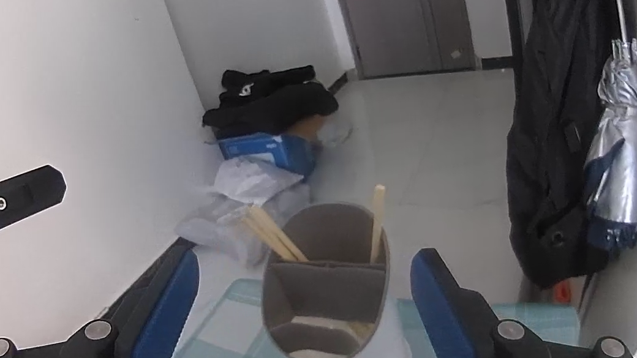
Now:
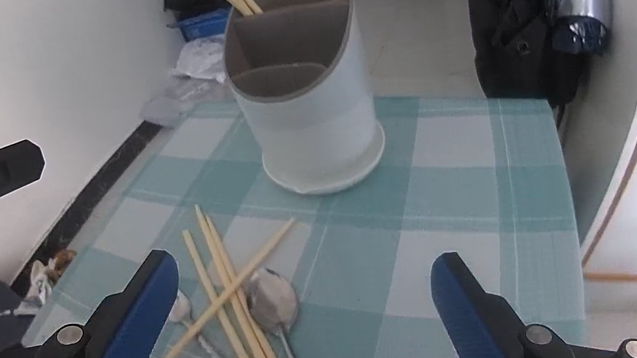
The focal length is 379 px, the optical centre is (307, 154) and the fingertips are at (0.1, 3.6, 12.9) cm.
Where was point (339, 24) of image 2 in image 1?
[375, 294]
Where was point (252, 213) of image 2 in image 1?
out of view
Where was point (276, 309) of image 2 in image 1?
out of view
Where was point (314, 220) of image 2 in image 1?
out of view
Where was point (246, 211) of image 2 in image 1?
out of view
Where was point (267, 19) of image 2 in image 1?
[307, 270]
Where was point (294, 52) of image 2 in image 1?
[331, 310]
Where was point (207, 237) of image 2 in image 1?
out of view
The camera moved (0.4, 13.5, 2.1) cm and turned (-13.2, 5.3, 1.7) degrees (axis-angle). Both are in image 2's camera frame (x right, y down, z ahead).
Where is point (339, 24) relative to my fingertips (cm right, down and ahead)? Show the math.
Match in image 1: (375, 294)
Lens distortion: too large to triangulate
Estimated depth ~ 27.3 cm
Right of the camera ~ 2.4 cm
Down from the camera ~ -9.8 cm
Offset = (right, down, depth) - fingertips = (2.4, -9.8, 27.3) - (0.1, 3.6, 12.9) = (2.3, -13.4, 14.4) cm
Between the fingers? no
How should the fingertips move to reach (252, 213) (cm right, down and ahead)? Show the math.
Match in image 1: out of view, so can't triangulate
Estimated depth ~ 32.7 cm
Right of the camera = (x - centre x) * depth / focal length = (252 - 307) * 32.7 / 379 = -4.7 cm
Down from the camera = (y - centre y) * depth / focal length = (213 - 154) * 32.7 / 379 = 5.1 cm
Offset = (right, down, depth) - fingertips = (-4.7, 5.1, 32.7) - (0.1, 3.6, 12.9) = (-4.8, 1.5, 19.8) cm
Between the fingers? no
